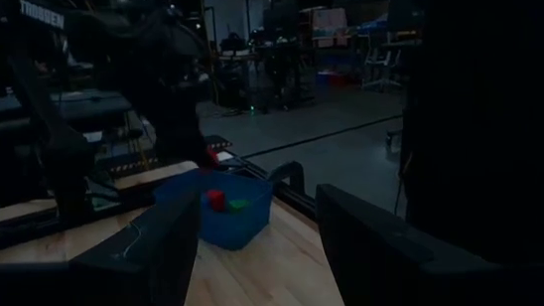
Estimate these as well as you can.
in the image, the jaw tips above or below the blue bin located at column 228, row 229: above
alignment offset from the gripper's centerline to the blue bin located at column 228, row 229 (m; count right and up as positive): [-0.013, -0.238]
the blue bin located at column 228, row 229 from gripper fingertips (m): 0.393
